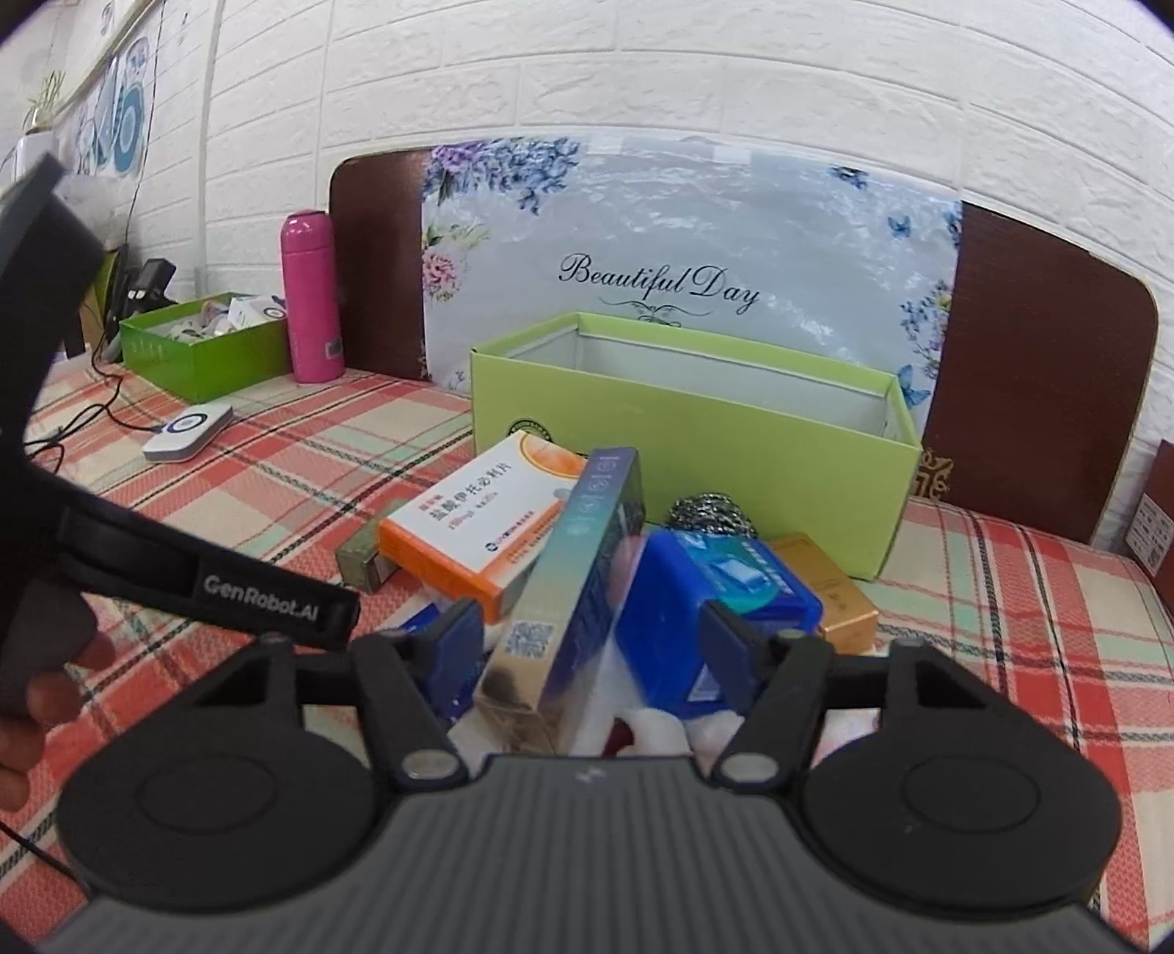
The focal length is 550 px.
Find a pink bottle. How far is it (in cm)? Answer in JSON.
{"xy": [307, 233], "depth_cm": 48.9}
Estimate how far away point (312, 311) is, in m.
0.534
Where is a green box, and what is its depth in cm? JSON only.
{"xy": [813, 445], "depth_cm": 27.0}
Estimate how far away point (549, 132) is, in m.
0.433
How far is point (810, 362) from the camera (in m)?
0.398
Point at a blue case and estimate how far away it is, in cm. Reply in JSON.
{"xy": [682, 571], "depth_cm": 18.6}
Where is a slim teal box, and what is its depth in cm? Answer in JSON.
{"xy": [560, 621], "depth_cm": 17.4}
